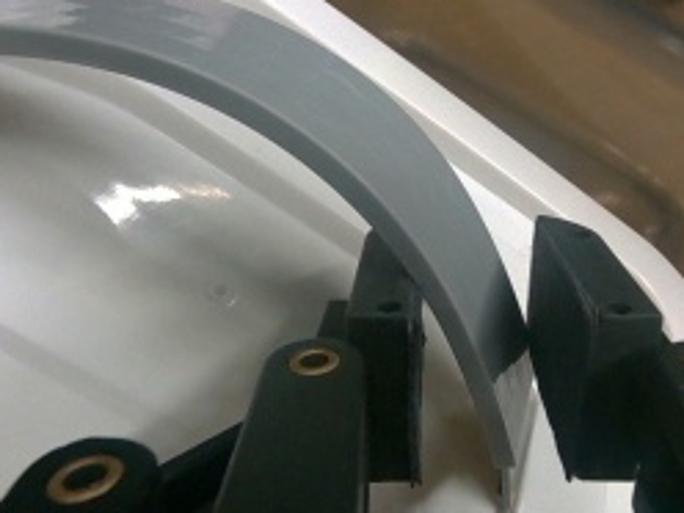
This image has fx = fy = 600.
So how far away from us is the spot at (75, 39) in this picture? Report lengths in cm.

8.0cm

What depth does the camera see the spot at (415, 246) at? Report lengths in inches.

3.3in

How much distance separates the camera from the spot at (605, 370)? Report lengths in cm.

7.4cm

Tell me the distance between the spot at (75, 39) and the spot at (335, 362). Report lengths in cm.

5.2cm

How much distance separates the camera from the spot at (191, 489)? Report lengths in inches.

2.7in

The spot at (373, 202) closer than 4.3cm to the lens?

No

